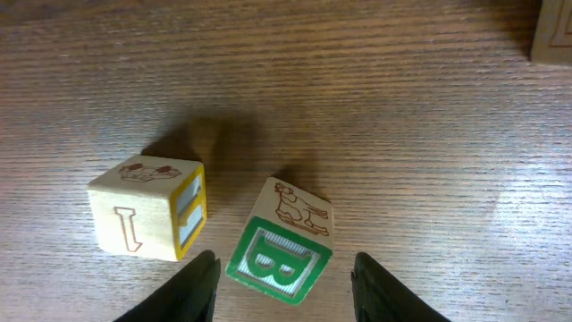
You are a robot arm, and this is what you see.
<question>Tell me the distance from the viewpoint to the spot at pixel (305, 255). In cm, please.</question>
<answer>9.6 cm</answer>
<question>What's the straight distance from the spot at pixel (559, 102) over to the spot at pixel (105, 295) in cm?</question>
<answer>22.1 cm</answer>
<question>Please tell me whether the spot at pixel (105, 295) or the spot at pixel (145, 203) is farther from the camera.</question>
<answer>the spot at pixel (105, 295)</answer>
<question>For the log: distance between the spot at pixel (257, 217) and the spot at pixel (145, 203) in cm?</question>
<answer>3.8 cm</answer>
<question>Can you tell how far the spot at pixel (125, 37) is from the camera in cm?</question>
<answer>10.7 cm</answer>
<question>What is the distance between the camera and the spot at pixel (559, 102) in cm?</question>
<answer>9.6 cm</answer>
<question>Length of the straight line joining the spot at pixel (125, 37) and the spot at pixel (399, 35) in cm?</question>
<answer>9.8 cm</answer>
